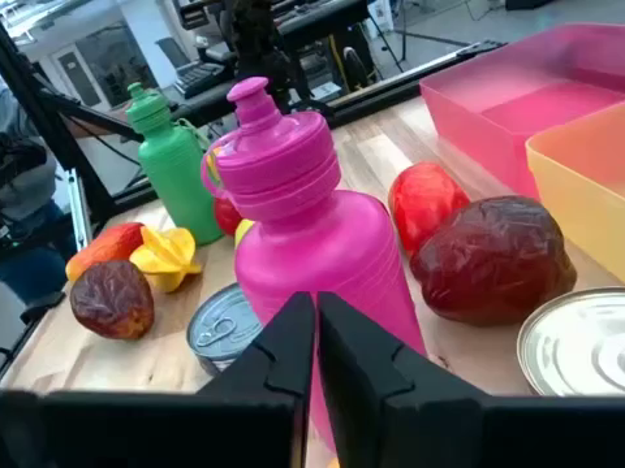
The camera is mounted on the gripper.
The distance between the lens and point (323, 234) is 0.17 meters.
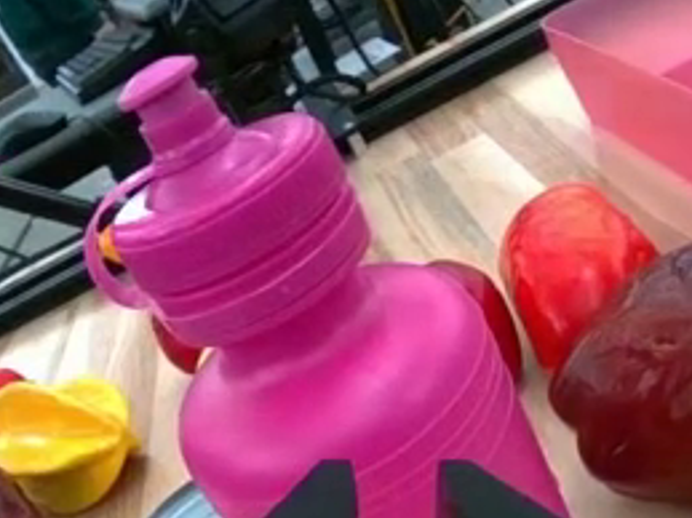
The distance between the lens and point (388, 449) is 0.16 meters.
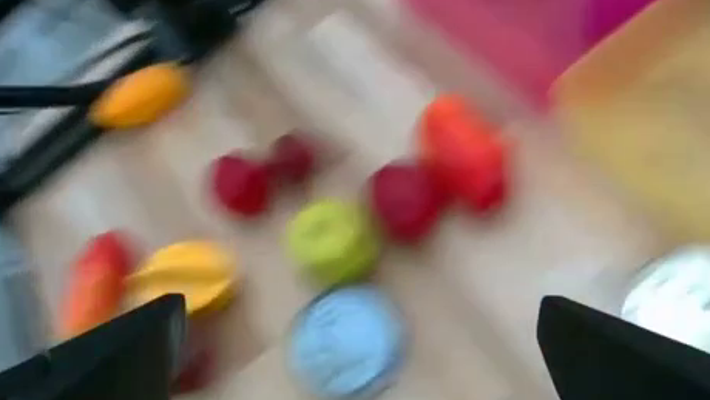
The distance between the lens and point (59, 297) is 0.55 meters.
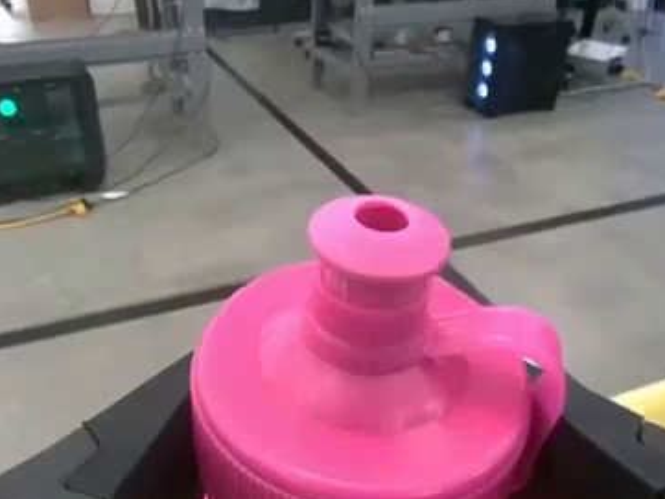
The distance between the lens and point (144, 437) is 0.07 meters.
